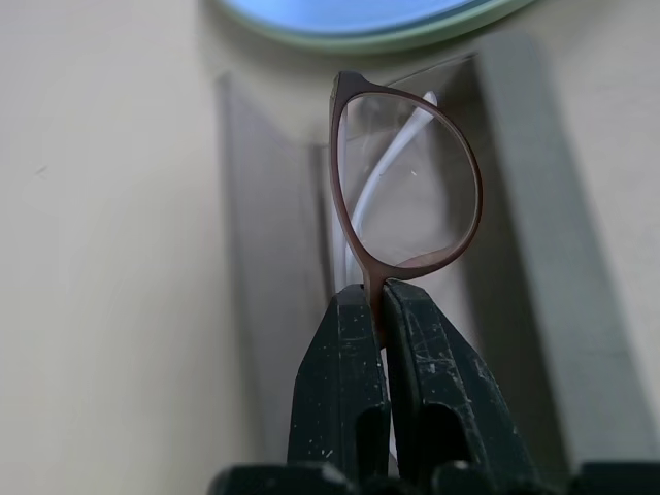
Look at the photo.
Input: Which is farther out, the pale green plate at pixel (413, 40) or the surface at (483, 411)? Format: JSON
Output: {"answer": "pale green plate at pixel (413, 40)"}
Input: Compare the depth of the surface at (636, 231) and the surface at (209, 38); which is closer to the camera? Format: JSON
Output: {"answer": "surface at (636, 231)"}
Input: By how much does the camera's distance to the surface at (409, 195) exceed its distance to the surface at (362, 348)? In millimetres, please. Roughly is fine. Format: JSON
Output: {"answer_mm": 57}
